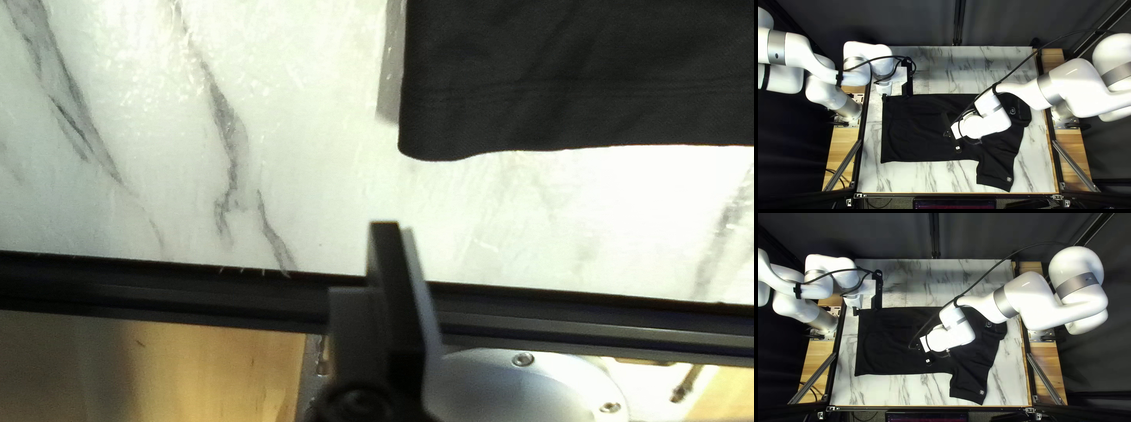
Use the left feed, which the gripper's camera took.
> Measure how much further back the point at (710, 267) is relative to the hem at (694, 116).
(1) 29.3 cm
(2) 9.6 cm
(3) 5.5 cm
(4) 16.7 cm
3
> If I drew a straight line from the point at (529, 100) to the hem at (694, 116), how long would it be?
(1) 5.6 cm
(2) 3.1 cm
1
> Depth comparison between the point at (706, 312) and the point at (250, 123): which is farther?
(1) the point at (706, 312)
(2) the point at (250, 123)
1
